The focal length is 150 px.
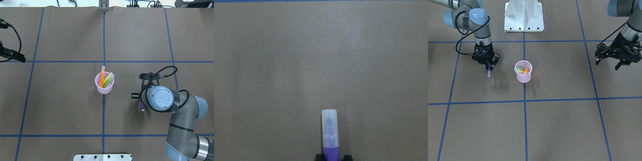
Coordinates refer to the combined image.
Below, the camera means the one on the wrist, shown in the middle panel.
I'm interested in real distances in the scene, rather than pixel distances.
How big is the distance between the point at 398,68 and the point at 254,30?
184mm

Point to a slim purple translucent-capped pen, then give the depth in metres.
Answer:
[330,134], 0.150 metres

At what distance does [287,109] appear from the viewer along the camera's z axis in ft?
0.551

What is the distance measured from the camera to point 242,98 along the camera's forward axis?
0.556 feet

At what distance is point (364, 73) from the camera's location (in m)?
0.182

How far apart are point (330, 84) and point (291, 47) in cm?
6.5

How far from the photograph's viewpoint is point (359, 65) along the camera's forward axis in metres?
0.184

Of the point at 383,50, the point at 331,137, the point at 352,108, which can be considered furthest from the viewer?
the point at 383,50

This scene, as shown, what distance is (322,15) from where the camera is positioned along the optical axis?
0.660 ft

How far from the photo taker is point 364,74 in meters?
0.182

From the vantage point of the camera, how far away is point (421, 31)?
0.655ft

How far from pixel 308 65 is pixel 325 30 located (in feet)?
0.168

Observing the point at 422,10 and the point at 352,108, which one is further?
the point at 422,10

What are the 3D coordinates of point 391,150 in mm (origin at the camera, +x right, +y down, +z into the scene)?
(73, 73, 160)

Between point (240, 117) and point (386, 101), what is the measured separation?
161 mm

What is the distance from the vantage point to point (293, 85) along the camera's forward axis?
17.5 centimetres

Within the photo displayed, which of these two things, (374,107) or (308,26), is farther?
(308,26)

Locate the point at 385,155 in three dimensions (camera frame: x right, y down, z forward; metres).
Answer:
(0.066, 0.077, 0.158)
